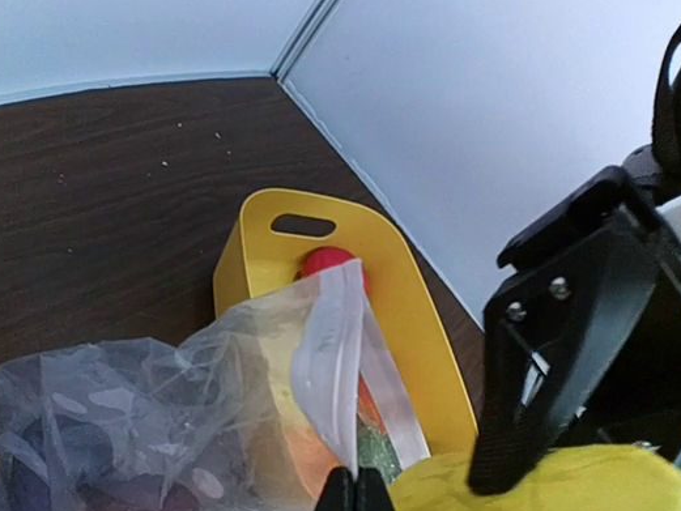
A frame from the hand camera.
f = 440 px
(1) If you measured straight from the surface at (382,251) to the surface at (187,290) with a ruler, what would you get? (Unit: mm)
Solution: 227 mm
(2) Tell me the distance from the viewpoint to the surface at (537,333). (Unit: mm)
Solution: 130 mm
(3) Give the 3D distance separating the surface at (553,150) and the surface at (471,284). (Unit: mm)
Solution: 269 mm
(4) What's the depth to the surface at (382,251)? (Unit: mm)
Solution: 517 mm
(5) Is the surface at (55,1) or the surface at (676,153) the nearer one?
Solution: The surface at (676,153)
